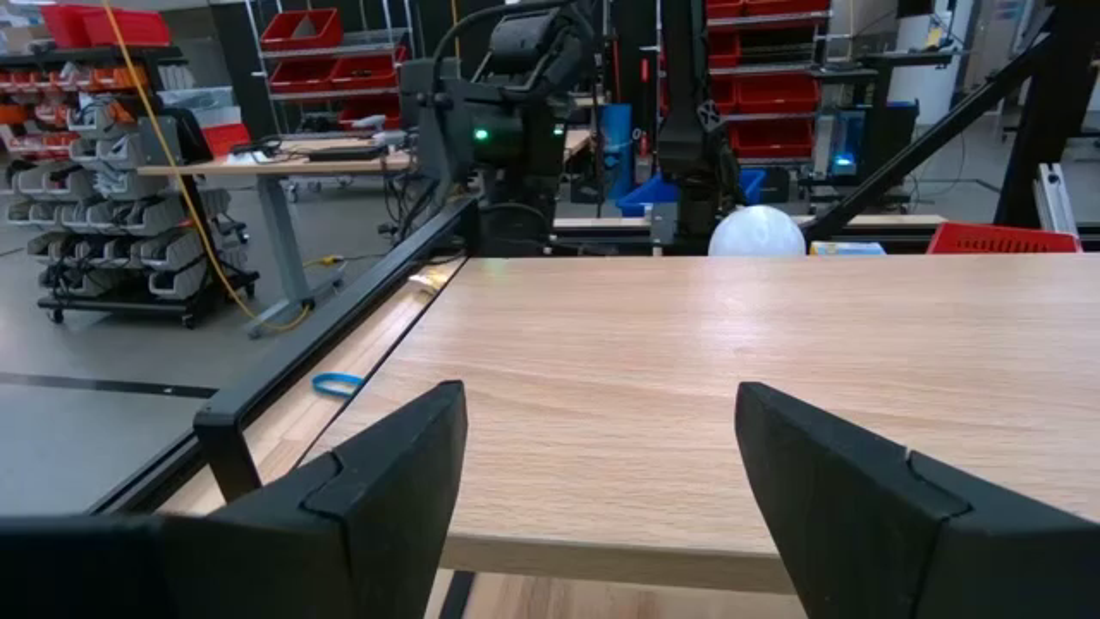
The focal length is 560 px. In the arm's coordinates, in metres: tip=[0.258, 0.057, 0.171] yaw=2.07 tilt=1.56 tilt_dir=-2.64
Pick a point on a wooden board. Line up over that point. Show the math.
Wooden board: at (602, 349)
Where the gripper would land: (618, 576)
Offset right in the image ≈ 0.005 m (measured in the arm's xy plane; from this camera angle, the point appears left of the landing spot)
Offset up in the image ≈ 0.104 m
Image right, in the arm's axes = (cos(yaw), sin(yaw)) = (cos(2.07), sin(2.07)) = (-0.479, 0.878)
Image up, in the arm's axes = (-sin(yaw), cos(yaw)) = (-0.878, -0.479)
Move = offset right × image right + offset up × image up = 0.005 × (-0.479, 0.878) + 0.104 × (-0.878, -0.479) = (-0.094, -0.045) m
Target = tip + move = (0.258, 0.057) + (-0.094, -0.045) = (0.164, 0.012) m
Distance to move = √((-0.094)² + (-0.045)²) = 0.104 m
Lined up to begin with (within 0.02 m)? 0.104 ≥ 0.02, so no
